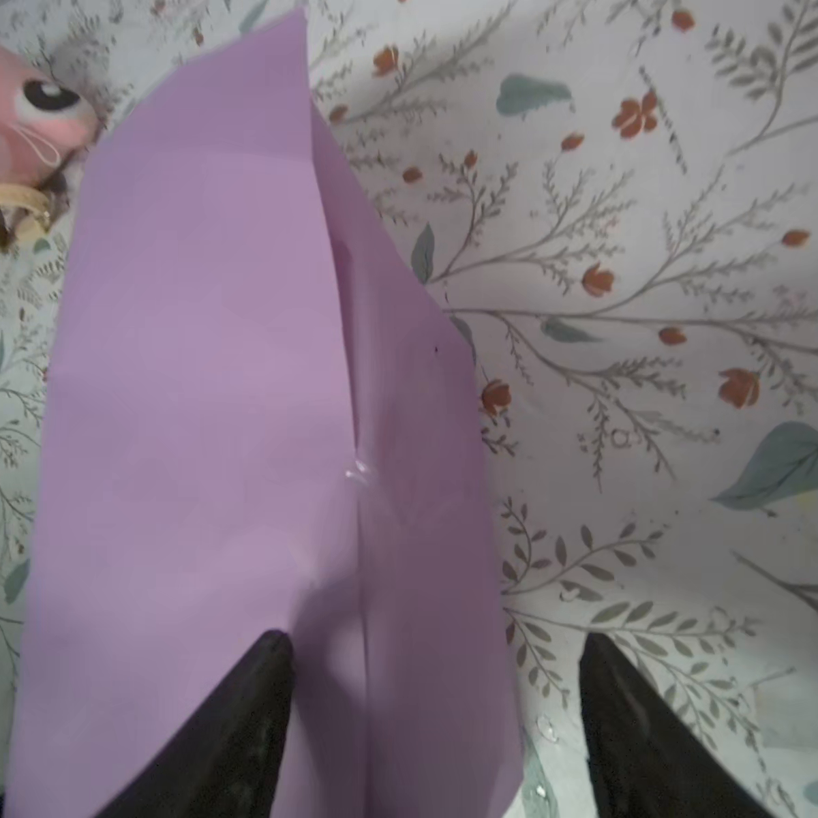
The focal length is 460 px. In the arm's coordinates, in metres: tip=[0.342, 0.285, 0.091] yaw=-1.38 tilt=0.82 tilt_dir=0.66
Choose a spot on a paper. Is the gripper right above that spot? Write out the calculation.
Paper: at (210, 389)
Where the gripper would land: (522, 604)
Gap right in the image ≈ -0.051 m
Gap up in the image ≈ 0.056 m
Image right, in the arm's axes = (cos(yaw), sin(yaw)) = (cos(-1.38), sin(-1.38)) = (0.190, -0.982)
Image up, in the arm's axes = (-sin(yaw), cos(yaw)) = (0.982, 0.190)
Move = gap right · image right + gap up · image up = -0.051 · (0.190, -0.982) + 0.056 · (0.982, 0.190) = (0.045, 0.061) m
New position = tip + move = (0.342, 0.285) + (0.045, 0.061) = (0.387, 0.346) m
Length of the move = √(0.045² + 0.061²) = 0.076 m
Lined up (within 0.02 m)? 0.076 ≥ 0.02, so no
